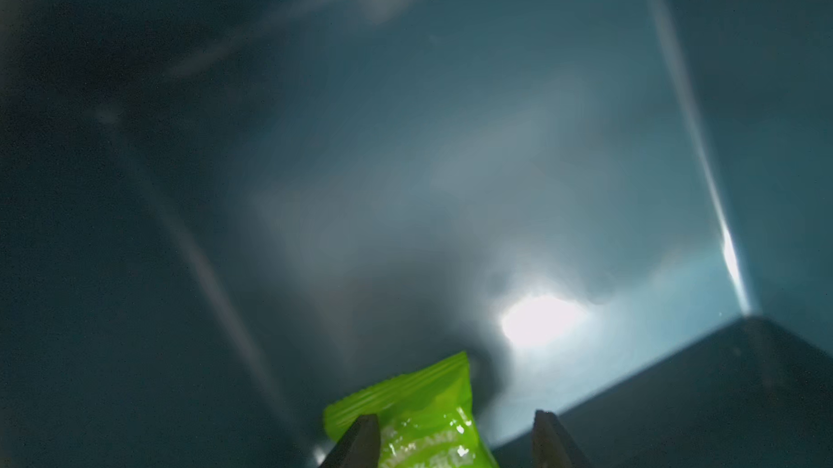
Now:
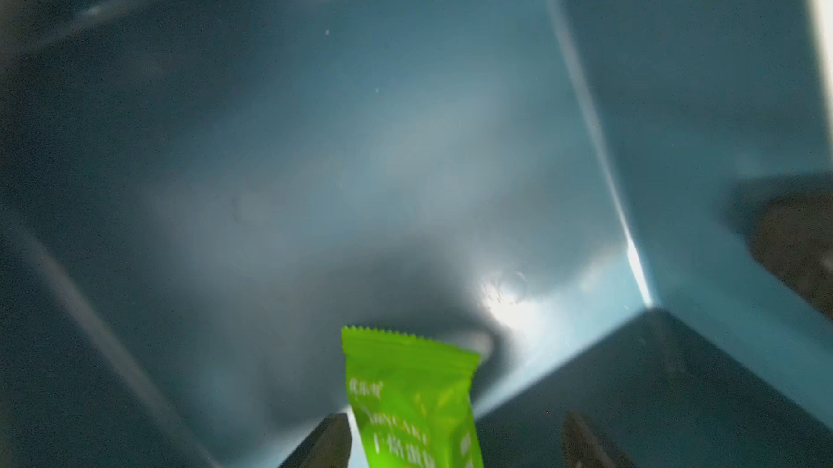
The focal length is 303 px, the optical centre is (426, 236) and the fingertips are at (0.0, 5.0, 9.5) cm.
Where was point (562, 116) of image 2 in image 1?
[659, 115]
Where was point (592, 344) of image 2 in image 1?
[669, 355]
